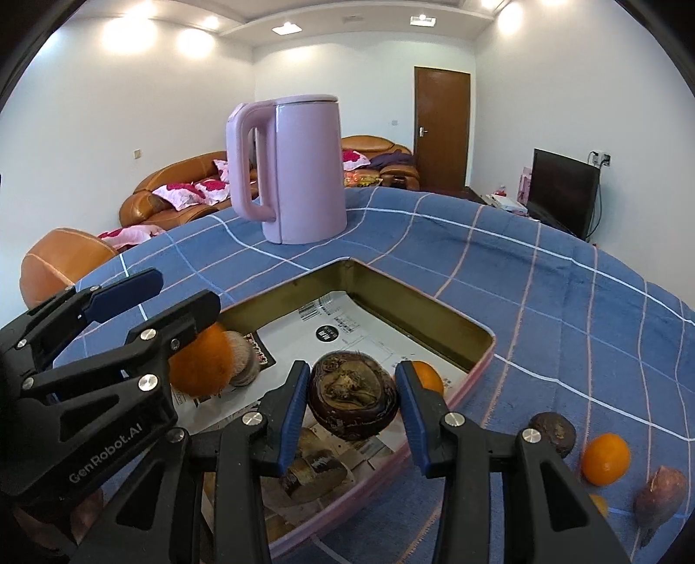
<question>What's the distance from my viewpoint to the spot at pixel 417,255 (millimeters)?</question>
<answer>Roughly 328mm.</answer>
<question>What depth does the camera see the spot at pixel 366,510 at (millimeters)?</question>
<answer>Its depth is about 108mm.</answer>
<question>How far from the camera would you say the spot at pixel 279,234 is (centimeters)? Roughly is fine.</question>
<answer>37cm or so.</answer>
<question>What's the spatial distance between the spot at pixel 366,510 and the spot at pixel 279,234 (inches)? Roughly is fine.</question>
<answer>Roughly 14in.</answer>
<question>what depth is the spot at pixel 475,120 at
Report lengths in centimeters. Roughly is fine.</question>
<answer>About 307cm from the camera.</answer>
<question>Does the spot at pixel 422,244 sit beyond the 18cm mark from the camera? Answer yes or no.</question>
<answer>Yes.</answer>
